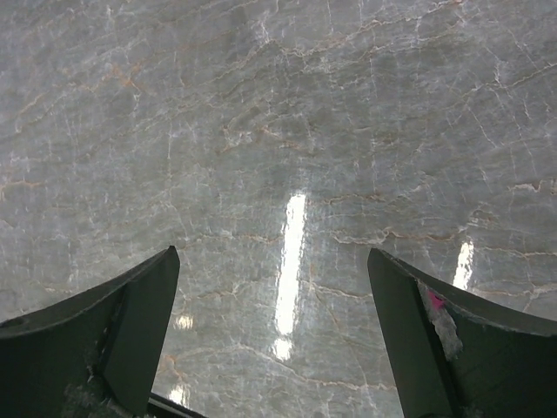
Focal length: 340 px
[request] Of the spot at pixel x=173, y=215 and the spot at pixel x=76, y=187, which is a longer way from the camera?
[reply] the spot at pixel x=76, y=187
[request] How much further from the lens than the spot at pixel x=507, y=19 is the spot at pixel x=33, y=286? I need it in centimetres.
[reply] ~18.8 cm
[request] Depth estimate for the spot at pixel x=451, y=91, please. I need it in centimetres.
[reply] ~22.2 cm
